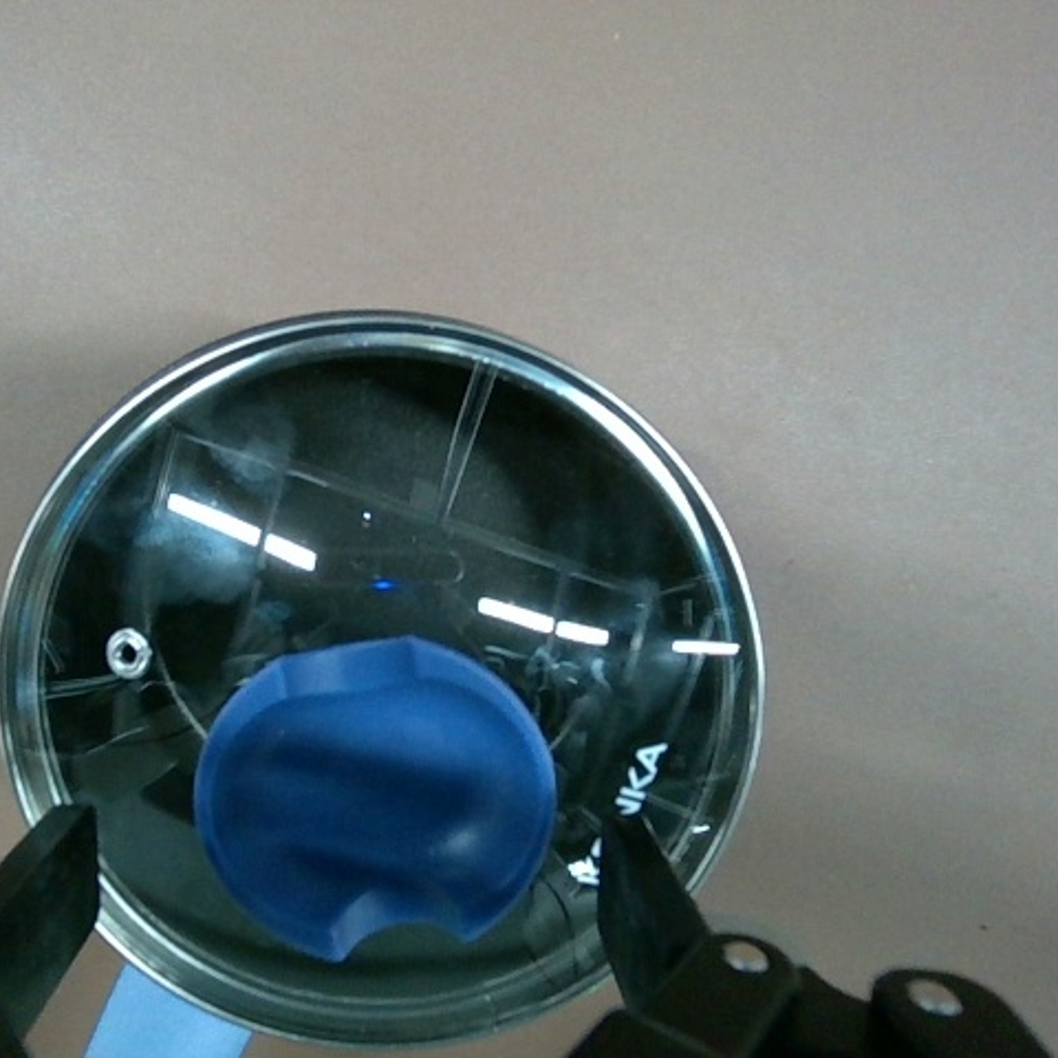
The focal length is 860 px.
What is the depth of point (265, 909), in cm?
14.7
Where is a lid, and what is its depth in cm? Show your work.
Position in the image: (389, 512)
Opposite edges: (112, 941), (636, 417)
Span in the image = √((636 - 112)² + (941 - 417)²) = 741 px
True span ≈ 17.2 cm
Distance = focal length × true span / span in the image = 860 × 17.2 / 741 = 20.0 cm
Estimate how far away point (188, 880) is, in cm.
21.0
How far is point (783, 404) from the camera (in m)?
0.27
